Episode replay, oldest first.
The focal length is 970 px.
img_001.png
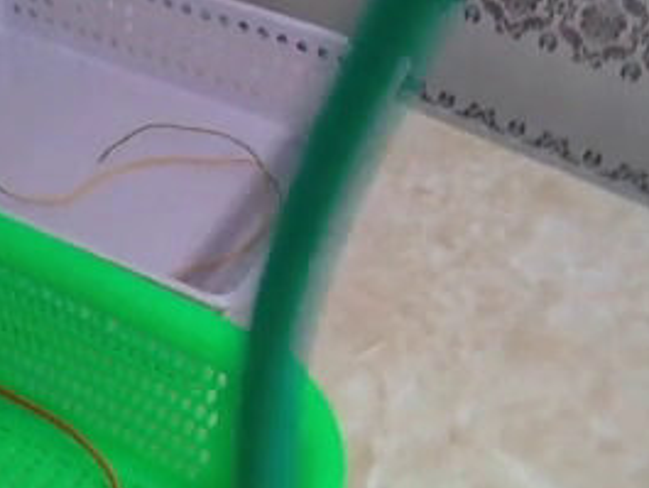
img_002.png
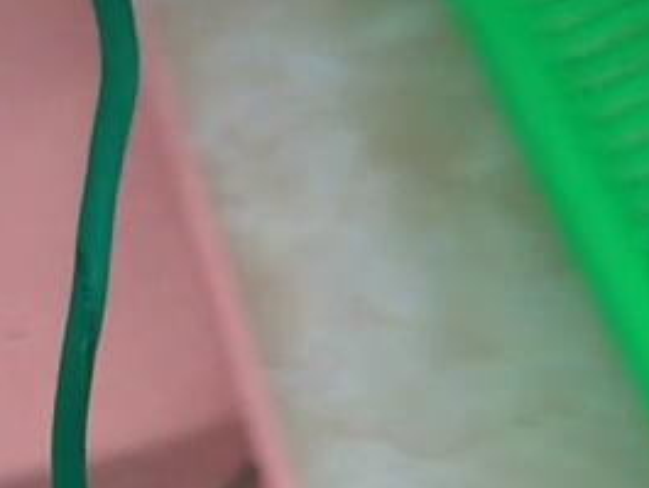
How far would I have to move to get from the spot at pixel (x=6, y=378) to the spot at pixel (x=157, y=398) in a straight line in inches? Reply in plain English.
The direct distance between the spot at pixel (x=6, y=378) and the spot at pixel (x=157, y=398) works out to 2.1 inches.
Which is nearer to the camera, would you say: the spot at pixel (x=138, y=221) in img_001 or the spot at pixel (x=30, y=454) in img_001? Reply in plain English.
Of the two, the spot at pixel (x=138, y=221) in img_001 and the spot at pixel (x=30, y=454) in img_001, the one nearest the camera is the spot at pixel (x=30, y=454) in img_001.
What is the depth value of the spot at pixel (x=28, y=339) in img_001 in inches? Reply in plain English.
The image puts the spot at pixel (x=28, y=339) in img_001 at a depth of 18.3 inches.
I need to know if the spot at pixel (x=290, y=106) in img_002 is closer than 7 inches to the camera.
Nope
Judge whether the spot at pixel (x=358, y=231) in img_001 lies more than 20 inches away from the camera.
Yep
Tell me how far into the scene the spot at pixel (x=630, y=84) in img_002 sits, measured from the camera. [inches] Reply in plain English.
Along the camera's viewing axis, the spot at pixel (x=630, y=84) in img_002 is 13.6 inches out.
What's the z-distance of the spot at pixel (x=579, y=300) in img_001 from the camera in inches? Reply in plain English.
From the look of it, the spot at pixel (x=579, y=300) in img_001 is 24.1 inches from the camera.
